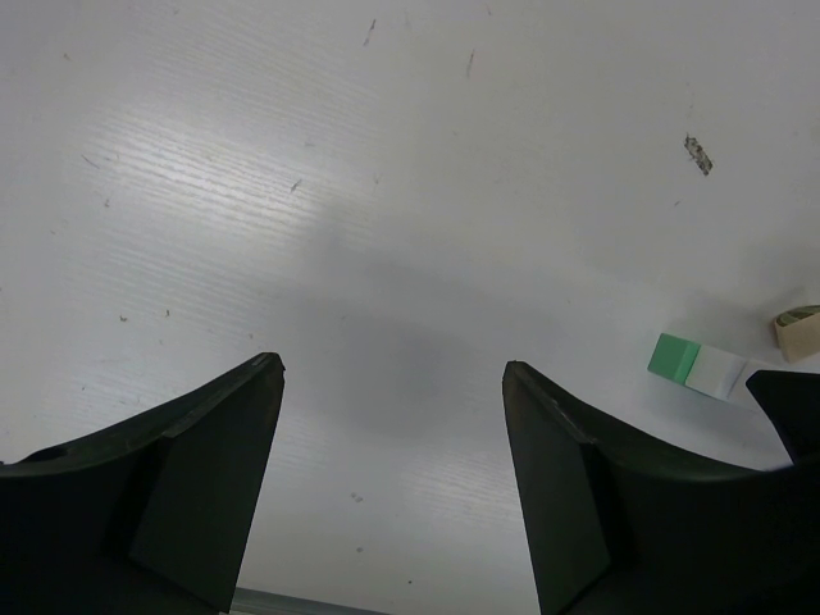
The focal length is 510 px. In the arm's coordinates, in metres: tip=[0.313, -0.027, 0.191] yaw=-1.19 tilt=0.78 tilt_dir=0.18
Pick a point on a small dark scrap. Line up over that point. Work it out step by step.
Small dark scrap: pixel (705, 163)
Where the gripper would land: (348, 305)
Error right in the image ≈ 0.249 m
Error up in the image ≈ 0.097 m
Image right, in the arm's axes = (cos(yaw), sin(yaw)) = (cos(-1.19), sin(-1.19)) = (0.372, -0.928)
Image up, in the arm's axes = (-sin(yaw), cos(yaw)) = (0.928, 0.372)
Move = error right × image right + error up × image up = 0.249 × (0.372, -0.928) + 0.097 × (0.928, 0.372) = (0.183, -0.195) m
New position = tip + move = (0.313, -0.027) + (0.183, -0.195) = (0.496, -0.222) m
Length of the move = √(0.183² + (-0.195)²) = 0.267 m
Already lined up (within 0.02 m)? 0.267 ≥ 0.02, so no
